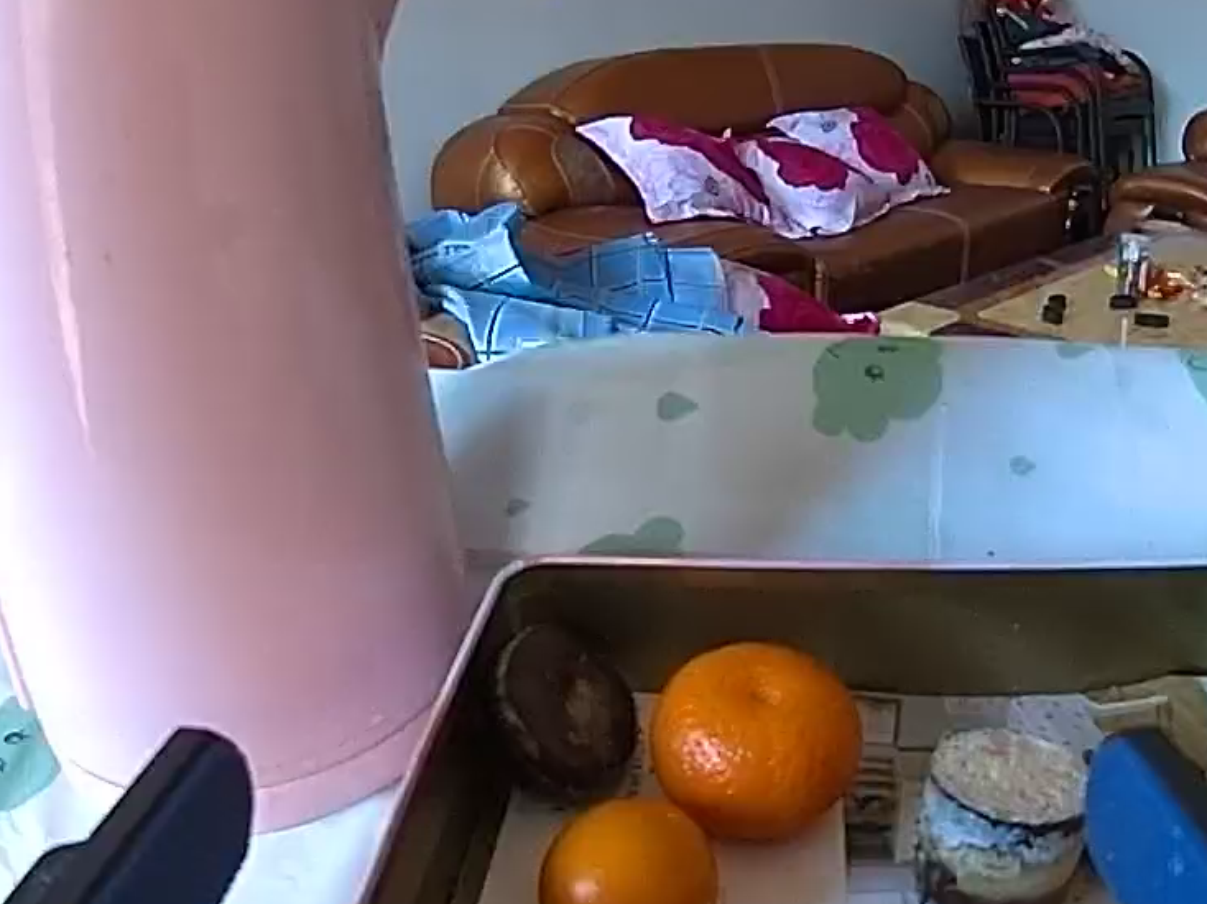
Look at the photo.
proximity winner the dark brown fruit at (561, 715) vs the tall pink plastic kettle at (114, 69): The tall pink plastic kettle
the orange at (753, 730) est. width: 46 mm
